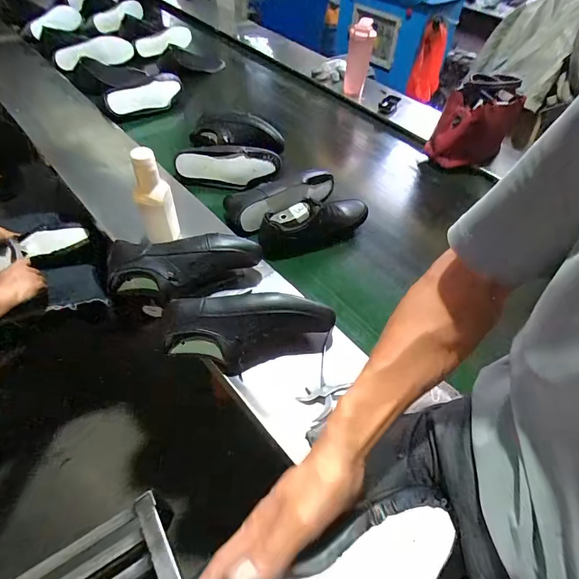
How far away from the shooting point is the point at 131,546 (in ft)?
2.864

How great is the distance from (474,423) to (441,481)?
0.070 m

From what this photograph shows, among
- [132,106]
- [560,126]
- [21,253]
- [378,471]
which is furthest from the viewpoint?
[132,106]

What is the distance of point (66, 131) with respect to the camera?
4.781ft

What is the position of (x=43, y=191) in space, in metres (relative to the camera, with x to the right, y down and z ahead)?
(-1.295, -0.516, 2.001)

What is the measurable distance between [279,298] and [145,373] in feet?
2.489

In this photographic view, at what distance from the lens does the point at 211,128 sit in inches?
42.20

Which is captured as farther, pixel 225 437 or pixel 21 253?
pixel 225 437

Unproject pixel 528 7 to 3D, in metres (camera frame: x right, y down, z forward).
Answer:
(0.966, -1.136, 1.455)

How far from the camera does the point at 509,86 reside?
40.51 inches

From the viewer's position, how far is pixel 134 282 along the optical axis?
68.5cm

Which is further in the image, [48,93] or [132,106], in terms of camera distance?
[48,93]

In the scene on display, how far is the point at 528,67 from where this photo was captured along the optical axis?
1411mm

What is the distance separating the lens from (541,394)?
0.270 m

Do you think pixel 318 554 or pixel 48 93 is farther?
pixel 48 93

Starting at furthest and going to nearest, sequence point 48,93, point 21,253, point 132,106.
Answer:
point 48,93 > point 132,106 > point 21,253

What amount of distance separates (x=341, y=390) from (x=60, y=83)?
1.515 meters

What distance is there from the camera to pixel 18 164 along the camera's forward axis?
1871mm

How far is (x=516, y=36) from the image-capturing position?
1514 mm

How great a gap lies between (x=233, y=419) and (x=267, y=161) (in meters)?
0.864

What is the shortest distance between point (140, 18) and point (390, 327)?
81.33 inches

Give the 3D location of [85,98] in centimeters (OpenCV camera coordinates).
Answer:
(-71.0, -66.4, 131.4)

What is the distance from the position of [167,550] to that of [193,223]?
2.473ft
